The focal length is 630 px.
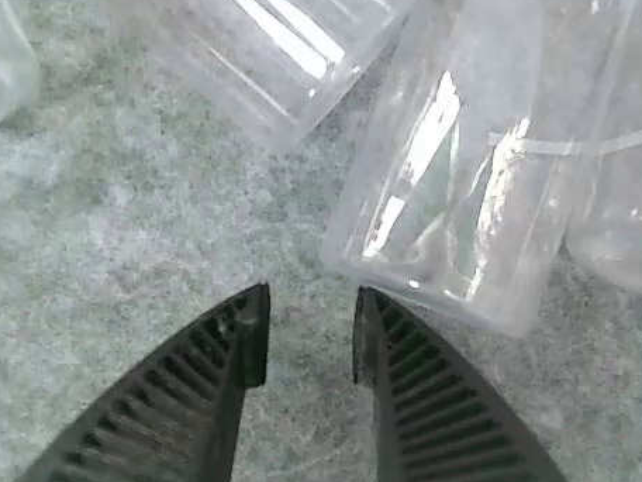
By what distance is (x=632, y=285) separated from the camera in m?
0.148

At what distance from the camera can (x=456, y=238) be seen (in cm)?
14.4

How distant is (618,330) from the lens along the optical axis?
0.483ft

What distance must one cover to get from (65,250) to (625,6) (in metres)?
0.140

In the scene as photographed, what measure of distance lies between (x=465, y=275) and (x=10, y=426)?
0.333 feet

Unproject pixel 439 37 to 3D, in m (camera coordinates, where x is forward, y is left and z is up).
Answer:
(0.145, -0.028, 0.047)

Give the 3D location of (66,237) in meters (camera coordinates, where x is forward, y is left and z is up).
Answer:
(0.136, 0.054, 0.001)

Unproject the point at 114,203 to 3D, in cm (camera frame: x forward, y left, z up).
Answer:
(13.7, 4.4, 0.8)

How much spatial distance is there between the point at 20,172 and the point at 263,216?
0.170 ft

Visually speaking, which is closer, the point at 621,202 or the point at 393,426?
the point at 393,426

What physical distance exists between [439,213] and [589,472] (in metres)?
0.068

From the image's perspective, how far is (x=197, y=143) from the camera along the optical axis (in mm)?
139

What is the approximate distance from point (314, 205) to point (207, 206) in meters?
0.023

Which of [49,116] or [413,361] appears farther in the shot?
[49,116]

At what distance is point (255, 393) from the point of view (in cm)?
14.0

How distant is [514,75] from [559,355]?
66 mm

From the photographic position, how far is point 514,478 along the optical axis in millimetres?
90

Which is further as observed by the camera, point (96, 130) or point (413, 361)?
point (96, 130)

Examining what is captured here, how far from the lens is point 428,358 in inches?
4.55

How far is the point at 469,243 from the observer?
0.144 meters

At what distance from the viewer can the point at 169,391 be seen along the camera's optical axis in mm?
97
